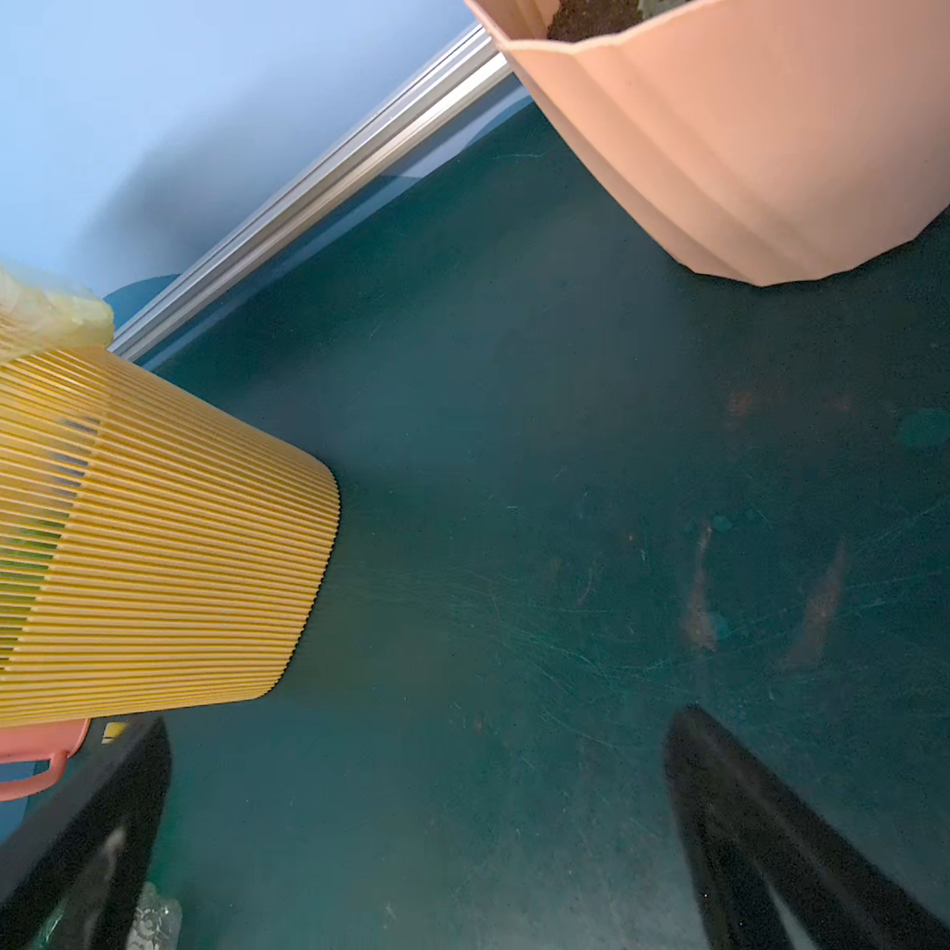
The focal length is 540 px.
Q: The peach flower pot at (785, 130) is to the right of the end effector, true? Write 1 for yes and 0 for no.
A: 1
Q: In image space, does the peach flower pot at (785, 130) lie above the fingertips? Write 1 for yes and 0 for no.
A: 1
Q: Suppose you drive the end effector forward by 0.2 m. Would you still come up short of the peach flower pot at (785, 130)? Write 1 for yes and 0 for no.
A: 0
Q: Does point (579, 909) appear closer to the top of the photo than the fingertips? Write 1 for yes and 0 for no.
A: 0
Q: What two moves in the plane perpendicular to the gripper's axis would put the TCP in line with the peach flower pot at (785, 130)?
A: right by 0.129 m, up by 0.092 m
